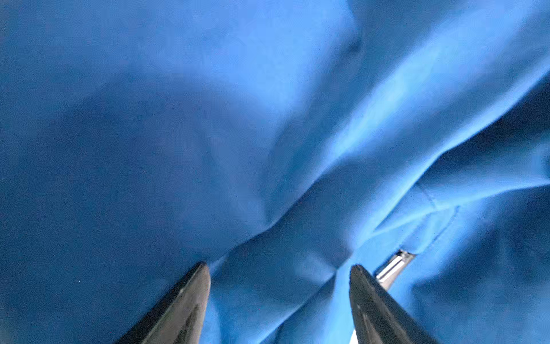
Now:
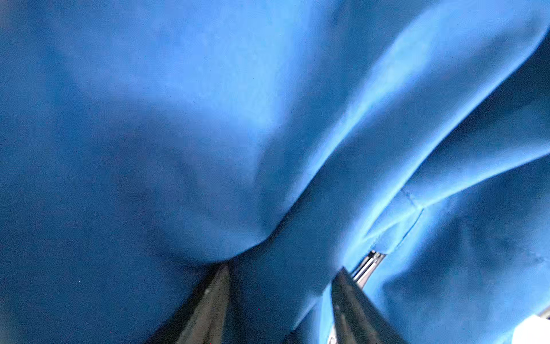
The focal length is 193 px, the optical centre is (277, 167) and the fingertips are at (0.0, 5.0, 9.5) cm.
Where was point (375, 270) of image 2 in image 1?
[404, 269]
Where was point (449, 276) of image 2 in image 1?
[485, 285]
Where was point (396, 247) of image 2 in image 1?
[425, 249]
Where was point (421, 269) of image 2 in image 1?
[454, 275]
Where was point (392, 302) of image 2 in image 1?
[421, 303]
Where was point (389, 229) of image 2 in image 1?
[416, 230]
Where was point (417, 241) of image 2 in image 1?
[450, 246]
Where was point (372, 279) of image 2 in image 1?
[401, 278]
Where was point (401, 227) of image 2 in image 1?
[430, 230]
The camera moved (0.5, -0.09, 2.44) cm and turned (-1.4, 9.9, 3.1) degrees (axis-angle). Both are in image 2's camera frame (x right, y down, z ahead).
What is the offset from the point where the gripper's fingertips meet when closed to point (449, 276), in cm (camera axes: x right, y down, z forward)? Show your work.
In image 1: (485, 285)
Lens distortion: small
With the camera's turn undone = (485, 285) rotated by (1.4, -9.9, -3.1) degrees = (426, 253)
Parallax in x = 426 - 449 = -23 px
Pixels from centre = 426 - 277 = 149 px
Depth = (focal length * move right - pixels from centre * move ahead) / parallax = (193 * 0.5 - 149 * 2.44) / (-23) = (96.5 - 363.56) / (-23) = -267.06 / (-23) = 11.6 cm
Right of the camera: about 10.4 cm
Down from the camera: about 6.1 cm
Offset = (right, down, depth) - fingertips = (10.4, 6.1, 11.6) - (0.0, 5.0, 9.5) = (10.4, 1.1, 2.1) cm
Between the fingers? no
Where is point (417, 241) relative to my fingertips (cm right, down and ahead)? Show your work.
In image 1: (450, 246)
Lens distortion: small
With the camera's turn undone = (450, 246) rotated by (1.4, -9.9, -3.1) degrees = (400, 224)
Parallax in x = 400 - 417 = -17 px
Pixels from centre = 400 - 277 = 123 px
Depth = (focal length * move right - pixels from centre * move ahead) / parallax = (193 * 0.5 - 123 * 2.44) / (-17) = (96.5 - 300.12) / (-17) = -203.62 / (-17) = 12.0 cm
Right of the camera: about 8.7 cm
Down from the camera: about 4.4 cm
Offset = (right, down, depth) - fingertips = (8.7, 4.4, 12.0) - (0.0, 5.0, 9.5) = (8.7, -0.6, 2.5) cm
Between the fingers? no
